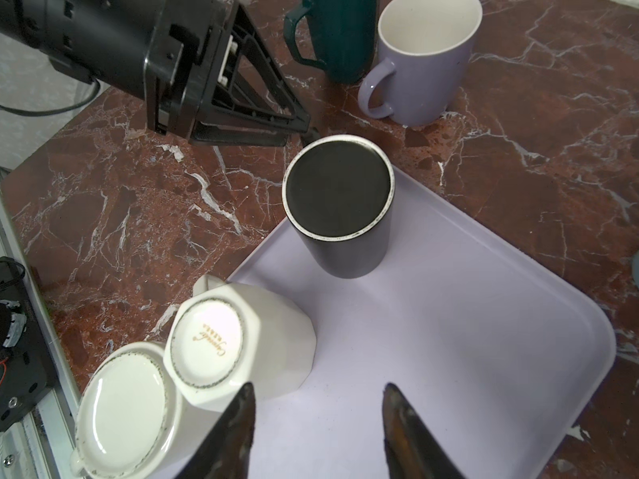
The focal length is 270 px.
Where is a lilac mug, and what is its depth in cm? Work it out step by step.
Position in the image: (427, 29)
Edges: (378, 45), (465, 69)
Size in the image = √((465 - 378)² + (69 - 45)²) = 90 px
Real size ≈ 8.4 cm
Distance from the camera = focal length × real size / size in the image = 270 × 8.4 / 90 = 25.2 cm
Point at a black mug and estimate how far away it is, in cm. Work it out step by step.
Position in the image: (339, 174)
Edges: (282, 199), (390, 211)
Size in the image = √((390 - 282)² + (211 - 199)²) = 109 px
Real size ≈ 7.5 cm
Distance from the camera = focal length × real size / size in the image = 270 × 7.5 / 109 = 18.6 cm
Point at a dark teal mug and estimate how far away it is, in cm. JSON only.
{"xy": [339, 19], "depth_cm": 26.9}
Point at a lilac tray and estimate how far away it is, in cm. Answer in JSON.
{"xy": [494, 346], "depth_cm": 22.0}
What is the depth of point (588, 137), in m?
0.26
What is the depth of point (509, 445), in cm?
19.7
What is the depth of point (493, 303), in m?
0.23
